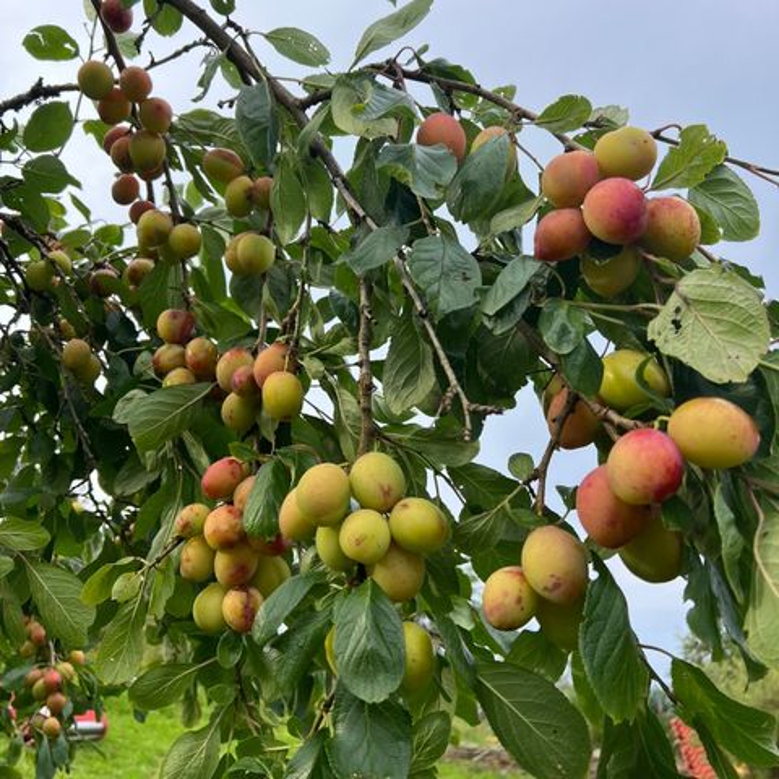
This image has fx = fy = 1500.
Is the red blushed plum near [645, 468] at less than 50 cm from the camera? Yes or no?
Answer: no
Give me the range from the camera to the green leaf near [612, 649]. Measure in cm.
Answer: about 78.5 cm
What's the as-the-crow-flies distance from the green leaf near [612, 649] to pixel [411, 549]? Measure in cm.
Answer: about 12.4 cm
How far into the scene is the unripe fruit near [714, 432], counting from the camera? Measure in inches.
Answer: about 29.0 in
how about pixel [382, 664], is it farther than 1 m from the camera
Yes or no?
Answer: no
